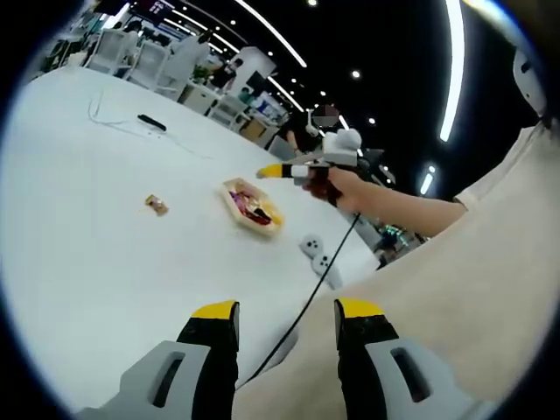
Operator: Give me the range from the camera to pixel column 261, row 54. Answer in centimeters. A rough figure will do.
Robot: roughly 394 centimeters
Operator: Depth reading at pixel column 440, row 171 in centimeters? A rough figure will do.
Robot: roughly 288 centimeters
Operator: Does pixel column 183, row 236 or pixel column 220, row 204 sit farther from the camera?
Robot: pixel column 220, row 204
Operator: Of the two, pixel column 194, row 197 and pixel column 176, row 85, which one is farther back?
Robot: pixel column 176, row 85
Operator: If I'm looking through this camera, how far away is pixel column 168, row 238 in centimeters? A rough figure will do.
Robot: roughly 25 centimeters
